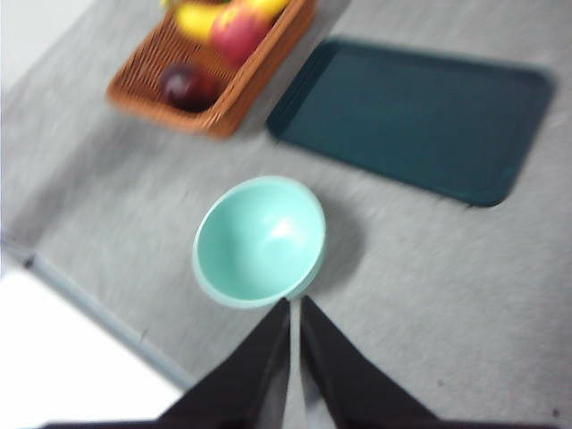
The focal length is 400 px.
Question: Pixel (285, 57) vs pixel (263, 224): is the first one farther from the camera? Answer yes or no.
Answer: yes

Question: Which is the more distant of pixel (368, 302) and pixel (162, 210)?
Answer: pixel (162, 210)

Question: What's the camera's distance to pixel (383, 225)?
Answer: 37 cm

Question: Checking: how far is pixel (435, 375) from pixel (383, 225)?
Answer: 13 cm

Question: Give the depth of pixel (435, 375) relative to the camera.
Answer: 30 cm

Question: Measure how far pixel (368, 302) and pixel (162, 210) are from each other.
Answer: 26 cm

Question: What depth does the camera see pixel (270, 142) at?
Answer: 47 cm

